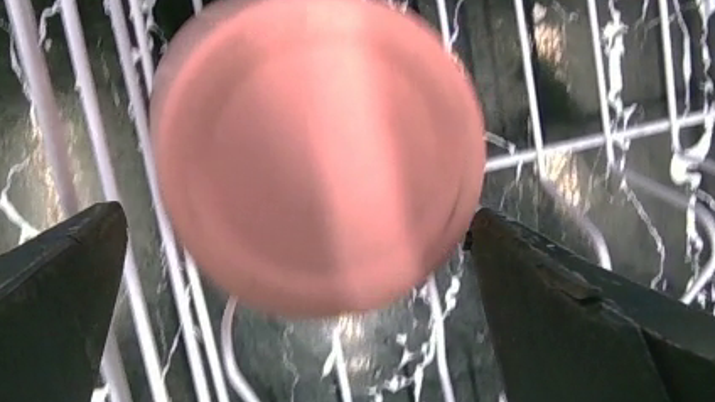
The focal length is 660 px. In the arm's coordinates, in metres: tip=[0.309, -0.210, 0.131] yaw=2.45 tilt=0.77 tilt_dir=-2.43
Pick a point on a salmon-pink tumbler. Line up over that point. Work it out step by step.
Salmon-pink tumbler: pixel (314, 147)
Where the gripper would land: (301, 225)
Gap right in the image ≈ -0.002 m
Gap up in the image ≈ 0.022 m
Image right, in the arm's axes = (cos(yaw), sin(yaw)) = (cos(2.45), sin(2.45)) = (-0.770, 0.638)
Image up, in the arm's axes = (-sin(yaw), cos(yaw)) = (-0.638, -0.770)
Move = gap right × image right + gap up × image up = -0.002 × (-0.770, 0.638) + 0.022 × (-0.638, -0.770) = (-0.012, -0.018) m
New position = tip + move = (0.309, -0.210) + (-0.012, -0.018) = (0.297, -0.228) m
Distance to move = √((-0.012)² + (-0.018)²) = 0.022 m
Lined up before moving (within 0.02 m)? 0.022 ≥ 0.02, so no
